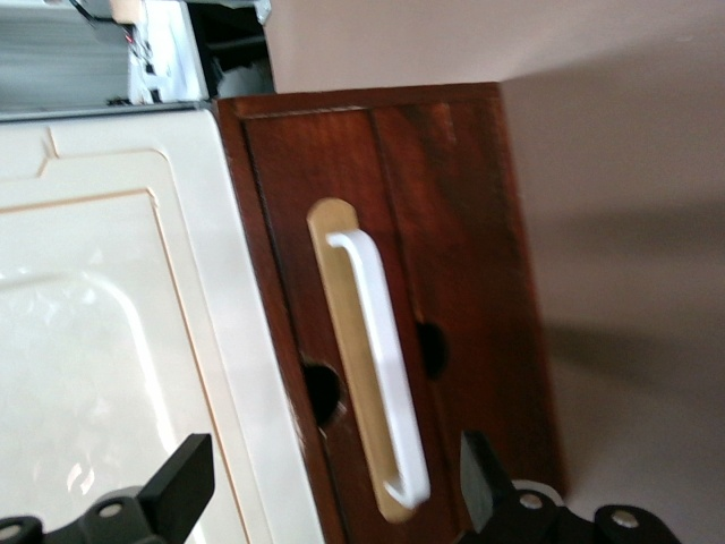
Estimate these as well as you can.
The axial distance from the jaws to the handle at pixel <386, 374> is 8.0 centimeters.
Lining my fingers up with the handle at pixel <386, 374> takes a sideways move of 2.4 centimeters right.
